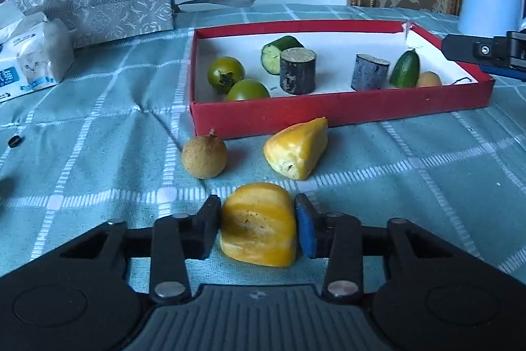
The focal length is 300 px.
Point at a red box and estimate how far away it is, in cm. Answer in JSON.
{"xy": [333, 99], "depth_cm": 21.0}
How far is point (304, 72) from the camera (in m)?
0.255
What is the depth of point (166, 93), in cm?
28.2
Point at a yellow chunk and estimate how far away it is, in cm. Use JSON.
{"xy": [259, 231], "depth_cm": 12.6}
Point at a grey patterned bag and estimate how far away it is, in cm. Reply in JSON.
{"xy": [107, 2], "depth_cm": 39.2}
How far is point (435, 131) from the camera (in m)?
0.229
